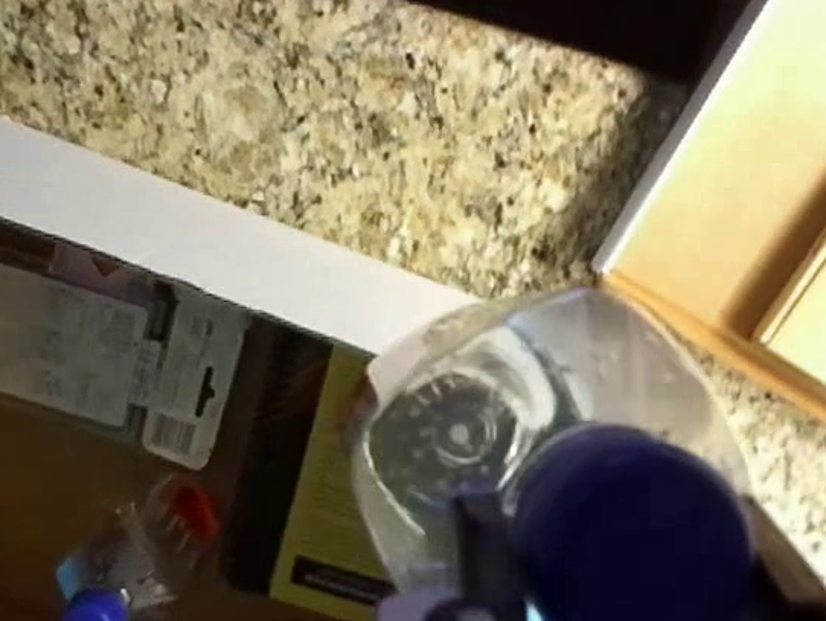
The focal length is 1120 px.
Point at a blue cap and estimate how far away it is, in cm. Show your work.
Position in the image: (633, 539)
Edges: (526, 582), (738, 505)
Size in pixels = √((738 − 526)² + (582 − 505)²) = 226 px
Real size ≈ 3.0 cm
Depth = focal length × real size ÷ size in pixels = 1120 × 3.0 ÷ 226 = 14.9 cm
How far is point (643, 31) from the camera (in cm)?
141.7
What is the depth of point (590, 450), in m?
0.152
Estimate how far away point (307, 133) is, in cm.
66.7
